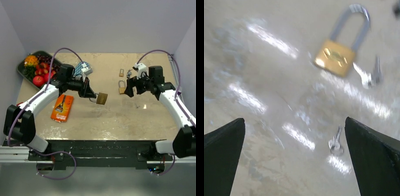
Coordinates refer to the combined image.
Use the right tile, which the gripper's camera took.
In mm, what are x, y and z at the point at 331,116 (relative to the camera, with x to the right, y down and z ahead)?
(50, 32, 298)

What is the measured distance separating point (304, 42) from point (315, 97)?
0.099 metres

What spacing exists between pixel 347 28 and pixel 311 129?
0.184 metres

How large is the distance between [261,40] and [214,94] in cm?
14.3

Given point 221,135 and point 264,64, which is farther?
point 264,64

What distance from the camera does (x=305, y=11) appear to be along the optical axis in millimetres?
305

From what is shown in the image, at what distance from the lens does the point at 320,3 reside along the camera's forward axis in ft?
0.986

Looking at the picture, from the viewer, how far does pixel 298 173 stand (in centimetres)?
30.9

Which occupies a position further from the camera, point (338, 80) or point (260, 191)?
point (260, 191)

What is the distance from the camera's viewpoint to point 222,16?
33.3 centimetres

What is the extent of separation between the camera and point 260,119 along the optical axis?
0.321 meters

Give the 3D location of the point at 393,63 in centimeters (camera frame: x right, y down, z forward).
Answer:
(14.8, -5.6, 28.1)

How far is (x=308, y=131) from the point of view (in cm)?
30.5

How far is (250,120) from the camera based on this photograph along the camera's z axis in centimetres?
32.4

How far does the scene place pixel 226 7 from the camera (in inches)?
13.06

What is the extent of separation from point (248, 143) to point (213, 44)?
0.683 ft

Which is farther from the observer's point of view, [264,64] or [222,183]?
[264,64]
